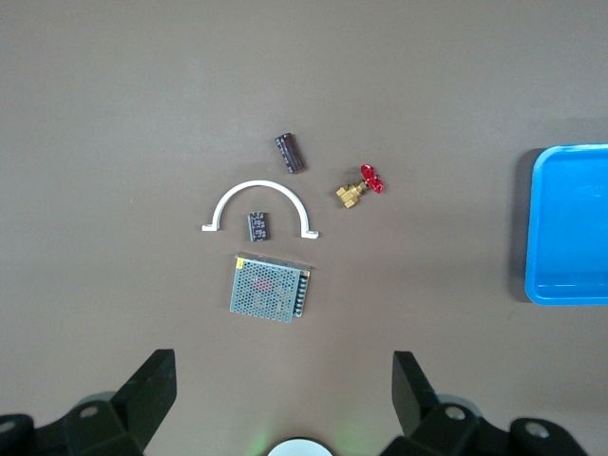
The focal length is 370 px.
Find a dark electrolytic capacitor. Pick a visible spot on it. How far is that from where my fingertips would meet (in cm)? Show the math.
Where the fingertips would meet: pixel (283, 371), depth ≈ 16.4 cm
Dark electrolytic capacitor: pixel (292, 153), depth ≈ 59.8 cm
Ahead = object depth − fingertip depth = 59.8 − 16.4 = 43.4 cm
Right of the fingertips ≈ -1.4 cm
Down from the fingertips ≈ -19.0 cm
Straight-line distance = √(ahead² + right² + down²) = √(43.4² + (-1.4)² + (-19.0)²) = 47.4 cm
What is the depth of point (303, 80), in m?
0.60
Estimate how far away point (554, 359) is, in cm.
66.2
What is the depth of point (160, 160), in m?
0.64
